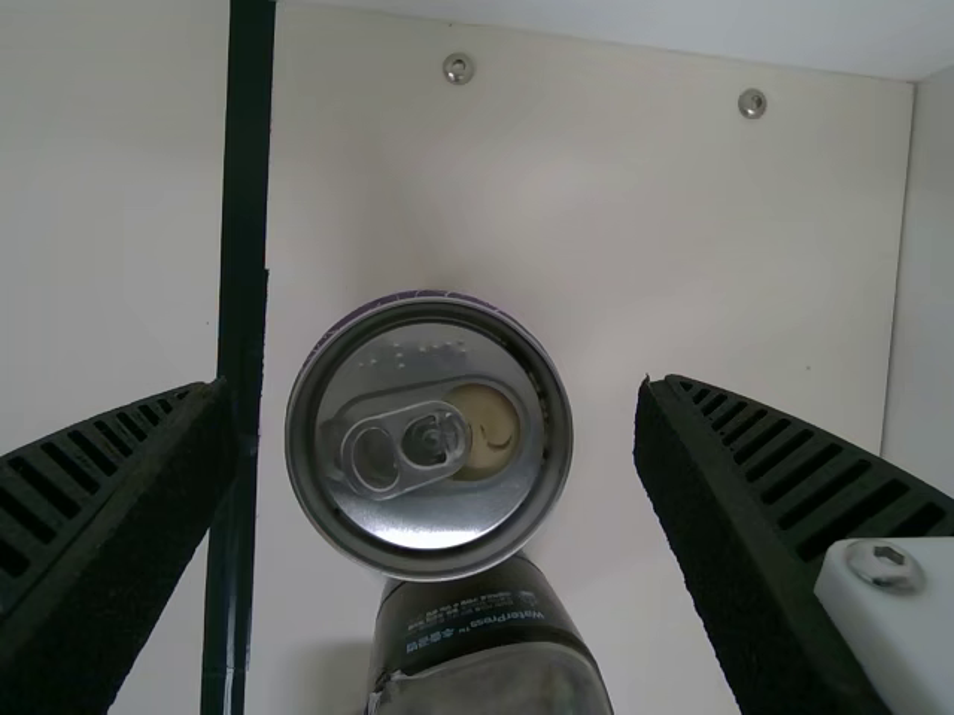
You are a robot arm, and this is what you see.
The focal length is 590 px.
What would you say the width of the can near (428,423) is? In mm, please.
55 mm
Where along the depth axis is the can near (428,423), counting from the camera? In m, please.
0.112 m
